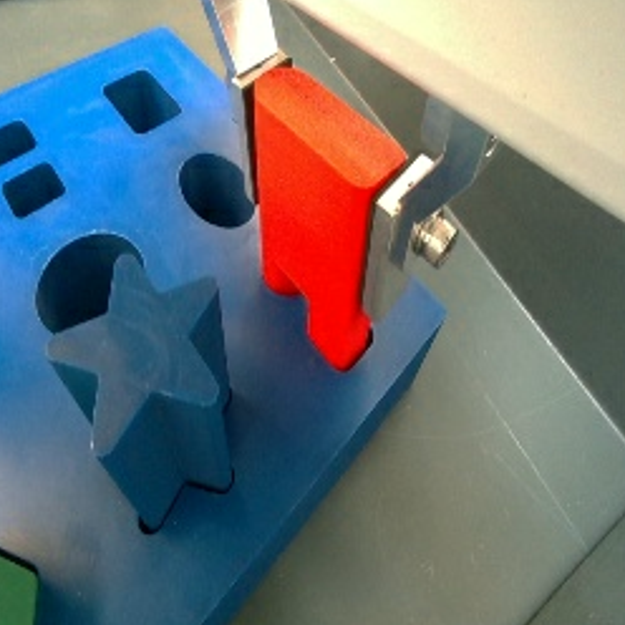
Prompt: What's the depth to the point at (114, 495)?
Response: 0.123 m

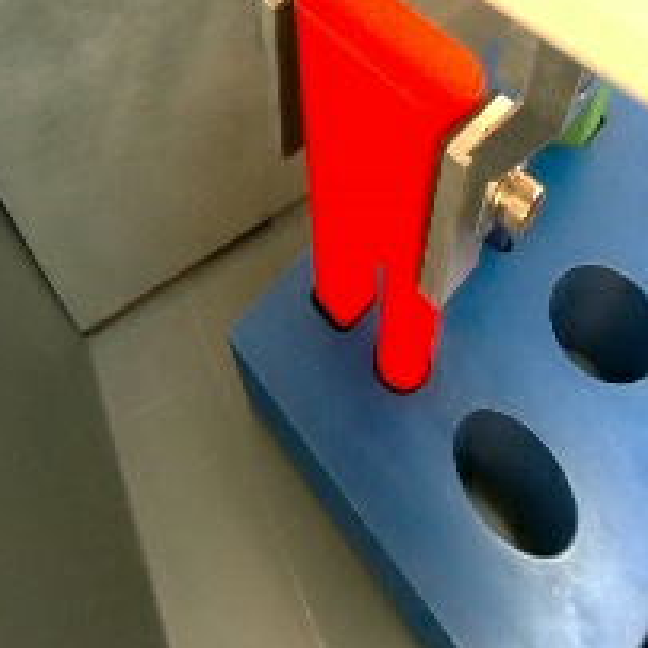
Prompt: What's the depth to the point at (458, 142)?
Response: 0.105 m

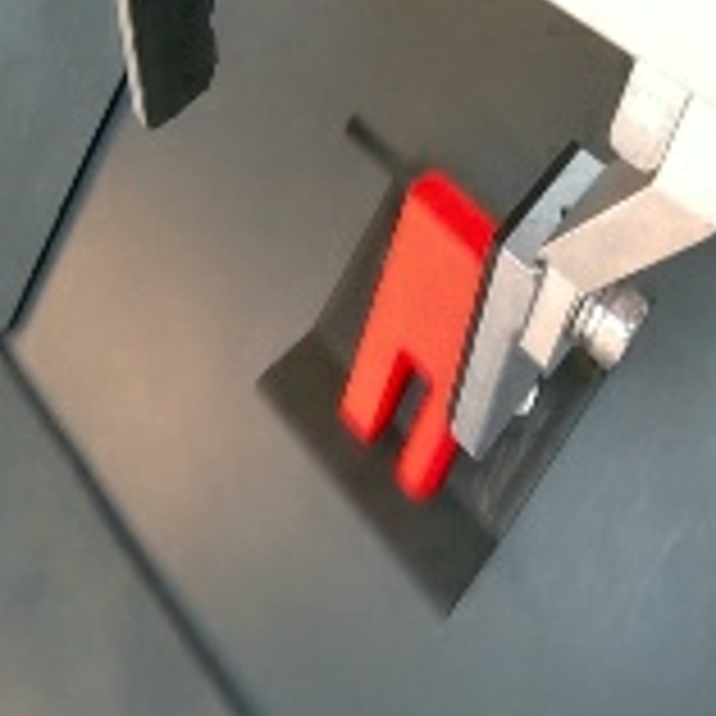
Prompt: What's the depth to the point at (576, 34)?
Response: 0.330 m

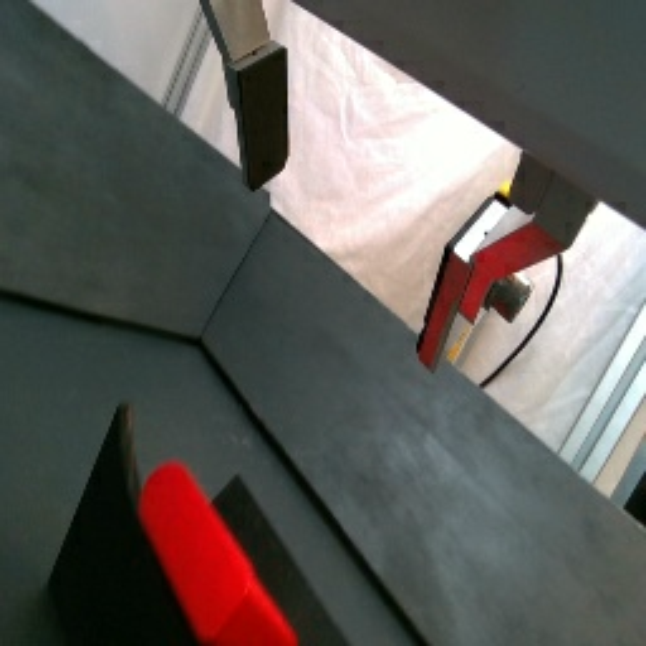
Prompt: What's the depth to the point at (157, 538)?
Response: 0.139 m

